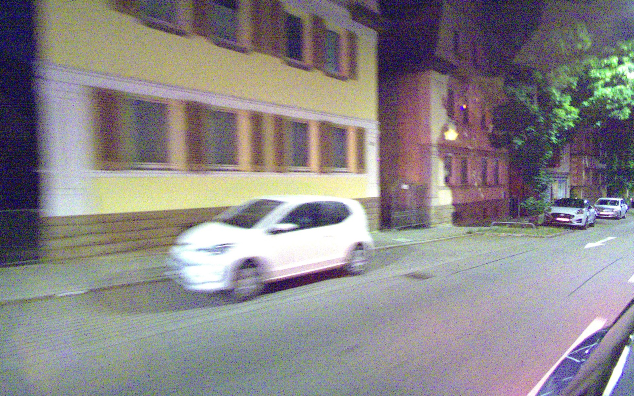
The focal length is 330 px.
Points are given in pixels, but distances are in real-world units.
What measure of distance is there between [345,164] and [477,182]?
971 centimetres

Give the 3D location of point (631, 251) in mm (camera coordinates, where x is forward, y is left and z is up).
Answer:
(9218, -8966, -1567)

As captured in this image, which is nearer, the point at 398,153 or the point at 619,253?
the point at 619,253

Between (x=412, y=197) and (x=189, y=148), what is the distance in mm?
10832

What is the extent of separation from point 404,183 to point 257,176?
6979 mm

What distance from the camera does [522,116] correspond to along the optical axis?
13431mm

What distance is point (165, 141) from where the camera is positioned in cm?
767

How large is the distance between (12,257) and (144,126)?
11.1ft

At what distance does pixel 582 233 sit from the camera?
13907 millimetres

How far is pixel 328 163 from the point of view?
33.9 feet

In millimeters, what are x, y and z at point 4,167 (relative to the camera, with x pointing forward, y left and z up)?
(11005, 10336, 879)

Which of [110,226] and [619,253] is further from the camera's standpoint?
[619,253]

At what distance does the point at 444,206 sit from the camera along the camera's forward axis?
15.1 metres

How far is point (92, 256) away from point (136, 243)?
2.57ft

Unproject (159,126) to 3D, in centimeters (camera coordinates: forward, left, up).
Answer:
(758, 355, 152)

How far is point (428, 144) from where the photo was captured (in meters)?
14.6

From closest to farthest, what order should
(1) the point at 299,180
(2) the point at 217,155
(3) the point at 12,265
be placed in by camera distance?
(3) the point at 12,265 < (2) the point at 217,155 < (1) the point at 299,180

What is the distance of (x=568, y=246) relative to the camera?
399 inches

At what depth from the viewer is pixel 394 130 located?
1592 cm

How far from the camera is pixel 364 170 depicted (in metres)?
11.5

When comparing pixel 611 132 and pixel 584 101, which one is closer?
pixel 584 101

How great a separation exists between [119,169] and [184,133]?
1538 mm

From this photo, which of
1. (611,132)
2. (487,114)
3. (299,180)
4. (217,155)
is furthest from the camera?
(611,132)
